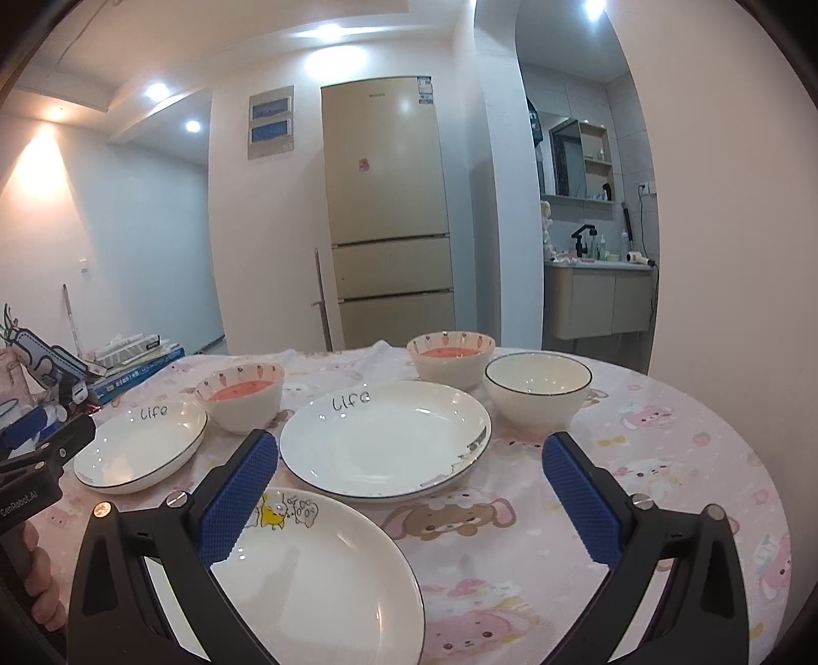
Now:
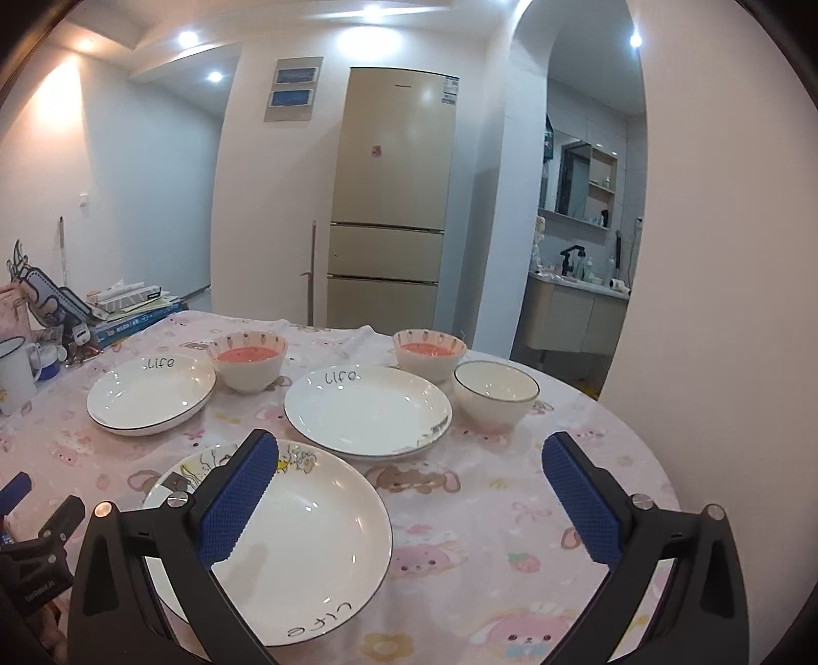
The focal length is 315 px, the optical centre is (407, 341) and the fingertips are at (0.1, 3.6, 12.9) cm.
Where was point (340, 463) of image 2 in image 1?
[347, 511]
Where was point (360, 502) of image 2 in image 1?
[375, 561]
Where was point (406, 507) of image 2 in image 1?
[445, 558]
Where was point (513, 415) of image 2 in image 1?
[565, 411]
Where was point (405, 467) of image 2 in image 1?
[439, 503]
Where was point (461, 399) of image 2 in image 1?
[499, 402]
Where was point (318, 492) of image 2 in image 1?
[324, 551]
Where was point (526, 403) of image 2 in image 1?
[578, 394]
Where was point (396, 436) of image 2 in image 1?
[426, 463]
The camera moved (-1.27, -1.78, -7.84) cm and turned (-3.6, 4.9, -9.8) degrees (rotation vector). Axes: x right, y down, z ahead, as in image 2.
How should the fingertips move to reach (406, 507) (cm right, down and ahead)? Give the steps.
In image 1: (445, 558)
Lens distortion: too large to triangulate
Depth: about 25.6 cm
Right of the camera: about -0.1 cm
Down from the camera: about 14.9 cm
From the fingertips = (right, down, depth) - fingertips = (-0.1, 14.9, 25.6) - (0.1, 3.6, 12.9) = (-0.2, 11.3, 12.7) cm
Would closing now pinch that exact spot? no
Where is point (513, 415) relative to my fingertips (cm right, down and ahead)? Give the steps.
In image 1: (565, 411)
Lens distortion: too large to triangulate
Depth: about 36.1 cm
Right of the camera: about 12.9 cm
Down from the camera: about 9.0 cm
From the fingertips = (right, down, depth) - fingertips = (12.9, 9.0, 36.1) - (0.1, 3.6, 12.9) = (12.8, 5.4, 23.2) cm
Would closing now pinch that exact spot? no
